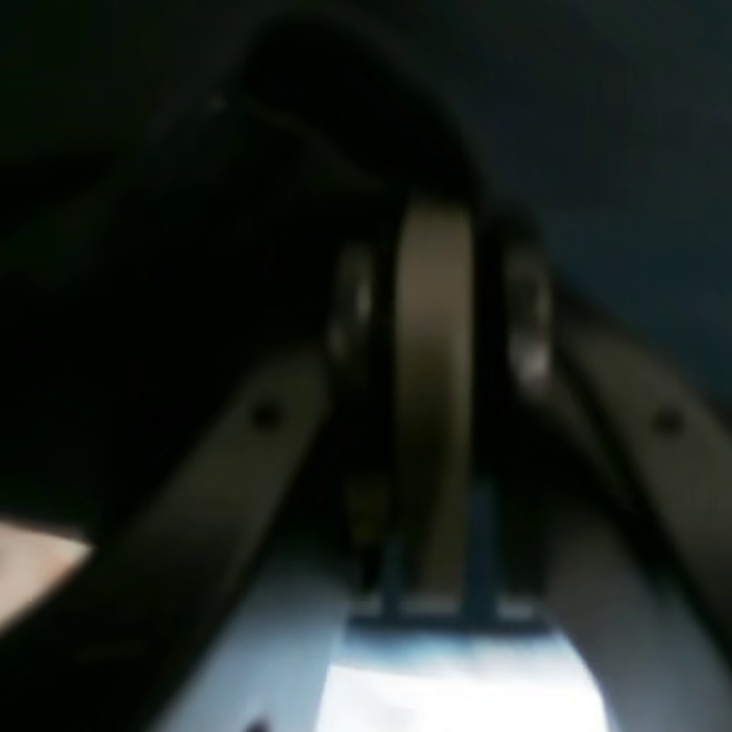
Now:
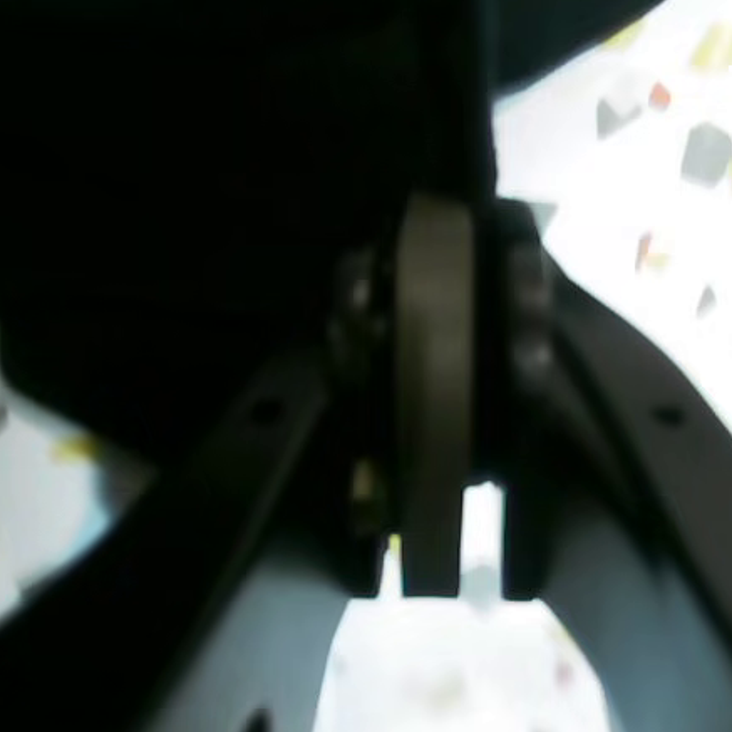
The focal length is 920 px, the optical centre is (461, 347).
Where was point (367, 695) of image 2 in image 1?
out of view
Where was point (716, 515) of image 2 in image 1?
on the gripper
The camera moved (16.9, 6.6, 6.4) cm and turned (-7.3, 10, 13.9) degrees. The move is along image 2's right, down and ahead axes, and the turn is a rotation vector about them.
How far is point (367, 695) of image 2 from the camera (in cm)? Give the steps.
Match in image 1: out of view, so can't triangulate
Depth ≈ 20.9 cm
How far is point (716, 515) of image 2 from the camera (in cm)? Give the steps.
Match in image 1: it moves with the camera, so can't triangulate
Depth ≈ 7.0 cm
